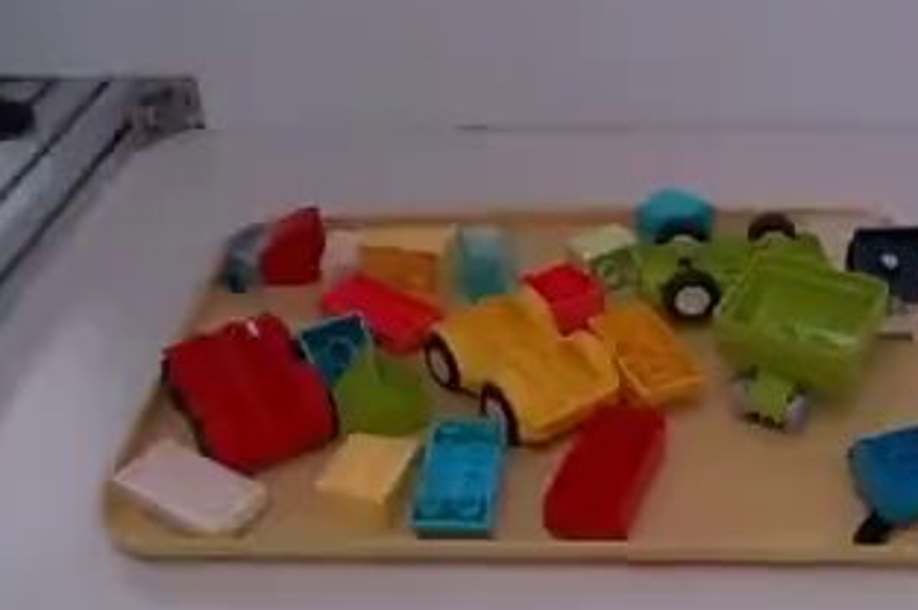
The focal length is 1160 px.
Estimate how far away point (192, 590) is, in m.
0.466
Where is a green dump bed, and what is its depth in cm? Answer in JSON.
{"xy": [799, 318], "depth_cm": 52.4}
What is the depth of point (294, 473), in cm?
51.2
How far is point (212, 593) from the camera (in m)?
0.465
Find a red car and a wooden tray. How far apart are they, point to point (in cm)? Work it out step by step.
Red car: pixel (247, 394), depth ≈ 51.6 cm
Wooden tray: pixel (828, 544), depth ≈ 46.5 cm
Gap in the image plane ≈ 25.5 cm
Depth gap = 51.6 − 46.5 = 5.1 cm
Total distance = √(gap in the image plane² + depth gap²) = √(25.5² + 5.1²) = 26.0 cm
